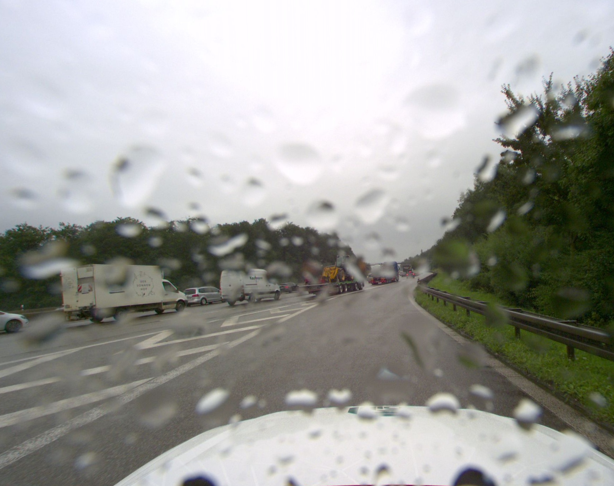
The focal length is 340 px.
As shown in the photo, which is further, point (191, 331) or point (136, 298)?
point (136, 298)

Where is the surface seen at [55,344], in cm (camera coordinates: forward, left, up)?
(1167, 732, -306)

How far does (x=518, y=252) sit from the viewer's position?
16.3 meters

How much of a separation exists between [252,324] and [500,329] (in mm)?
8122

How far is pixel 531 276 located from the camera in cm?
1439

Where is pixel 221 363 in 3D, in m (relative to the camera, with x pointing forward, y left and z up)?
(6.62, 1.53, -2.21)

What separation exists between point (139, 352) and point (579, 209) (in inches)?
477

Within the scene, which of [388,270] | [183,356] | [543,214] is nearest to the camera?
[183,356]

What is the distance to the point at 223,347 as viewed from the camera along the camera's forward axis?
8153mm

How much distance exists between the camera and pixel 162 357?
7.53 metres

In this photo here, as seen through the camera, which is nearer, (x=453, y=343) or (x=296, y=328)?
(x=453, y=343)

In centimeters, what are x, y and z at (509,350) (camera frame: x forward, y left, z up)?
(533, -354, -183)

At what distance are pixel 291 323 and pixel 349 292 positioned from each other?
63.3 feet

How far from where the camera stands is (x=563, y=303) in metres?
12.1

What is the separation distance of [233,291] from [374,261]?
1184 inches

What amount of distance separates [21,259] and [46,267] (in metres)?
4.03

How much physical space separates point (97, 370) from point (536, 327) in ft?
25.3

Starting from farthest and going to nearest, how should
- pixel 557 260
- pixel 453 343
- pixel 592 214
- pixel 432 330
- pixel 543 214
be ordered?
pixel 543 214 → pixel 557 260 → pixel 592 214 → pixel 432 330 → pixel 453 343

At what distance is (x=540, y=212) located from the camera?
14.8 meters

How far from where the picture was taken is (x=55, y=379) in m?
6.24

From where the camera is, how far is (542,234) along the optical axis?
17.7 metres

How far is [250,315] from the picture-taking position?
15.7m
